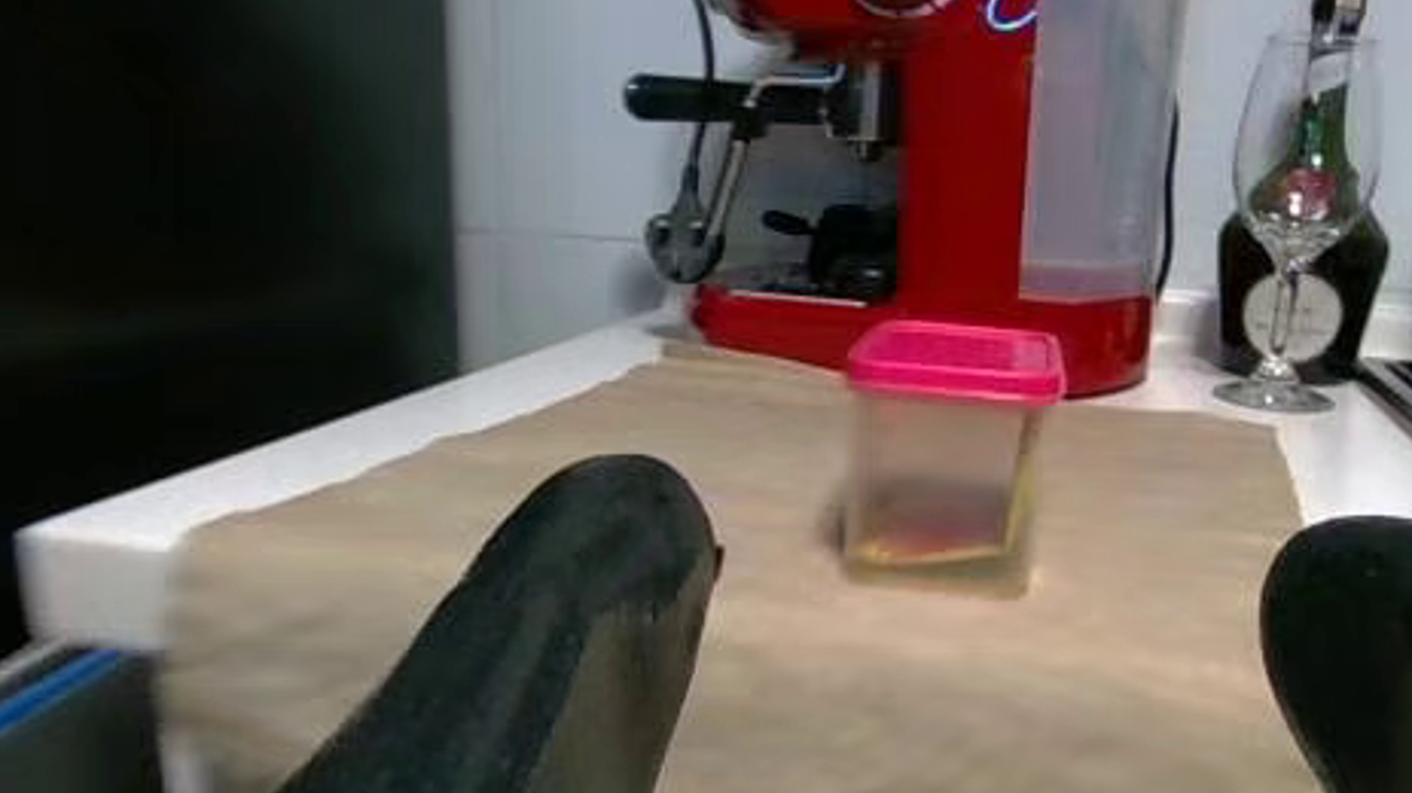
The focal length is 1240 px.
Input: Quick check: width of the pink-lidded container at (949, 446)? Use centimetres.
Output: It's about 5.4 cm across.
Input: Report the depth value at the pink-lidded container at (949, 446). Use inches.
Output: Roughly 14.3 in.
